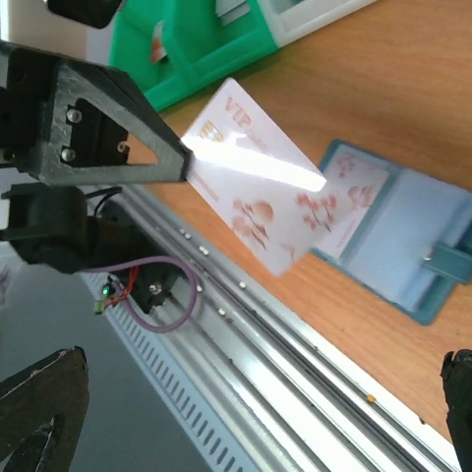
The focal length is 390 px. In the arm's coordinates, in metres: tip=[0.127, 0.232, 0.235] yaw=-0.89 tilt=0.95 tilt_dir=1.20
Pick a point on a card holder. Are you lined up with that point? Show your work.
Card holder: pixel (409, 246)
Spot straight below the gripper: (447, 368)
Gap right in the image ≈ -0.010 m
Gap up in the image ≈ 0.085 m
Image right, in the arm's axes = (cos(yaw), sin(yaw)) = (cos(-0.89), sin(-0.89)) = (0.629, -0.777)
Image up, in the arm's axes = (-sin(yaw), cos(yaw)) = (0.777, 0.629)
Move = gap right × image right + gap up × image up = -0.010 × (0.629, -0.777) + 0.085 × (0.777, 0.629) = (0.060, 0.061) m
Target = tip + move = (0.127, 0.232) + (0.060, 0.061) = (0.187, 0.293) m
Distance to move = √(0.060² + 0.061²) = 0.086 m
Lined up (within 0.02 m)? 0.086 ≥ 0.02, so no
